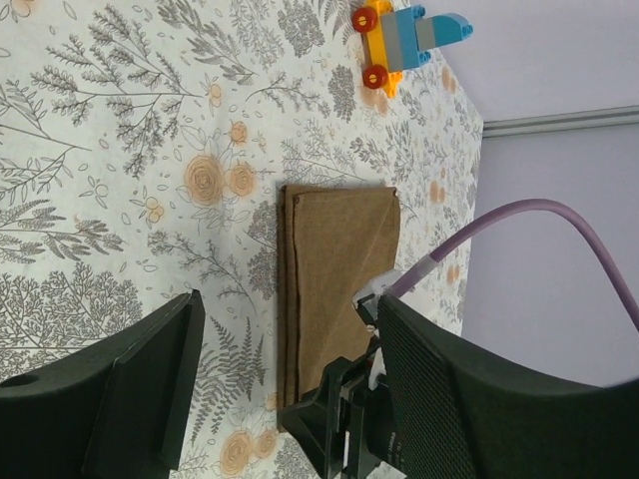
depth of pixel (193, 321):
5.2 inches
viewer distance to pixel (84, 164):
9.9 inches
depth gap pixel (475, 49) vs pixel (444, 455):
25.4 inches
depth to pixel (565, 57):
28.3 inches
